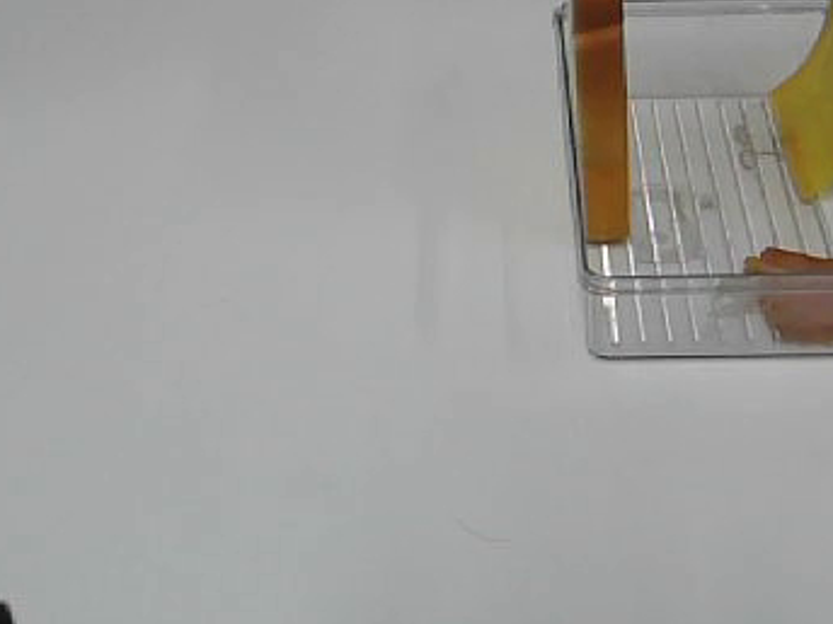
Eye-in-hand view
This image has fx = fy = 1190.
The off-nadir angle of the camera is 44°.
